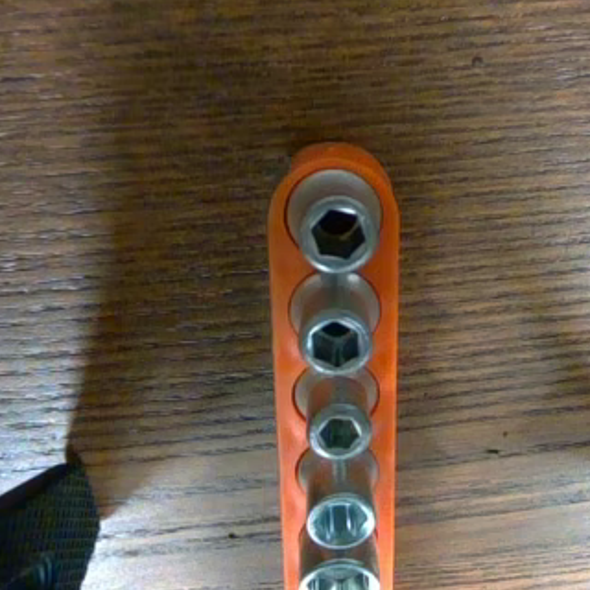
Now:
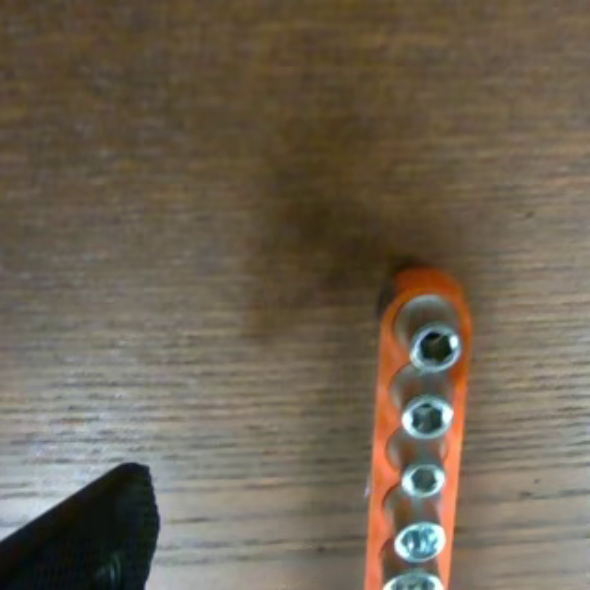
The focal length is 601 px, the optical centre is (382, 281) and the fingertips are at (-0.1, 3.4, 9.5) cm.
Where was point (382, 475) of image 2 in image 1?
[292, 435]
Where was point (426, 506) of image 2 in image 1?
[352, 471]
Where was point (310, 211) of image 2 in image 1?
[166, 63]
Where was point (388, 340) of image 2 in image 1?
[279, 239]
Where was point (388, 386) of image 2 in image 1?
[286, 308]
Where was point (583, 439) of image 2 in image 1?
[564, 376]
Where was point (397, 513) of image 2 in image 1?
[312, 484]
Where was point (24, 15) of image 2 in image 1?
out of view
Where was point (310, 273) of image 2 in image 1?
[176, 157]
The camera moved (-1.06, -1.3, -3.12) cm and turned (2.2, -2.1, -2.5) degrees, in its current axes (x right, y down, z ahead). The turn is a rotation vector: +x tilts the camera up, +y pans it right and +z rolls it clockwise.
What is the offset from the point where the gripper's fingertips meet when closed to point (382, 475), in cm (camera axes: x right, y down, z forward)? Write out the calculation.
Match in image 1: (292, 435)
Lens distortion: small
With the camera's turn undone = (292, 435) rotated by (-2.2, 2.1, 2.5) degrees = (306, 455)
Shift in x = 306 - 382 = -76 px
Pixels from centre = 306 - 382 = -76 px
Depth = (focal length * move right - pixels from centre * move ahead) / shift = (601 * (-1.06) - (-76) * (-3.12)) / (-76) = (-637.06 - 237.12) / (-76) = -874.18 / (-76) = 11.5 cm
Right of the camera = (x - centre x) * depth / focal length = (382 - 382) * 11.5 / 601 = 0.0 cm
Down from the camera = (y - centre y) * depth / focal length = (475 - 281) * 11.5 / 601 = 3.7 cm
Offset = (right, down, depth) - fingertips = (0.0, 3.7, 11.5) - (-0.1, 3.4, 9.5) = (0.1, 0.3, 2.0) cm
Would the fingertips close on that exact spot? no
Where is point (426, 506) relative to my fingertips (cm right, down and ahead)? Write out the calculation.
Match in image 1: (352, 471)
Lens distortion: small
With the camera's turn undone = (352, 471) rotated by (-2.2, 2.1, 2.5) degrees = (365, 495)
Shift in x = 365 - 426 = -61 px
Pixels from centre = 365 - 382 = -17 px
Depth = (focal length * move right - pixels from centre * move ahead) / shift = (601 * (-1.06) - (-17) * (-3.12)) / (-61) = (-637.06 - 53.04) / (-61) = -690.1 / (-61) = 11.3 cm
Right of the camera = (x - centre x) * depth / focal length = (426 - 382) * 11.3 / 601 = 0.8 cm
Down from the camera = (y - centre y) * depth / focal length = (506 - 281) * 11.3 / 601 = 4.2 cm
Offset = (right, down, depth) - fingertips = (0.8, 4.2, 11.3) - (-0.1, 3.4, 9.5) = (0.9, 0.8, 1.8) cm
Would the fingertips close on that exact spot? maybe
